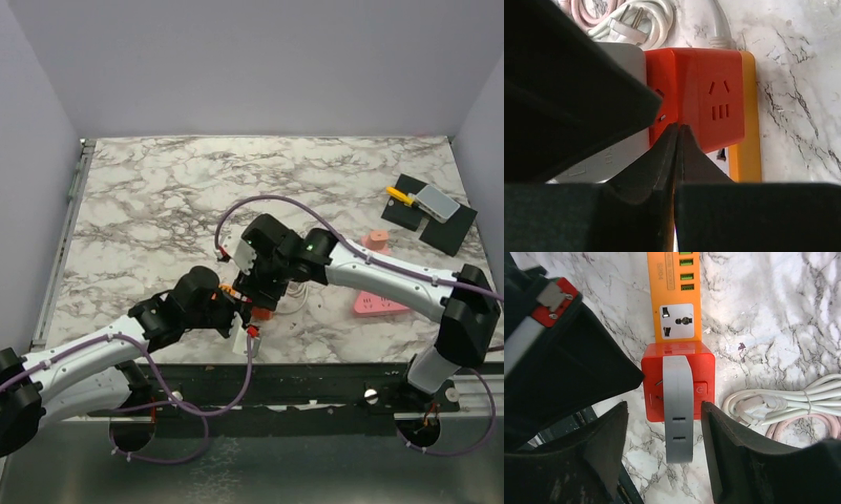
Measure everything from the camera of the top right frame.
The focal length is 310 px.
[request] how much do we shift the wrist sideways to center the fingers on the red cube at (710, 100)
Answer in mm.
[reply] Right 16 mm.
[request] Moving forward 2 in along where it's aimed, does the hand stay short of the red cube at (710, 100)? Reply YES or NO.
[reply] NO.
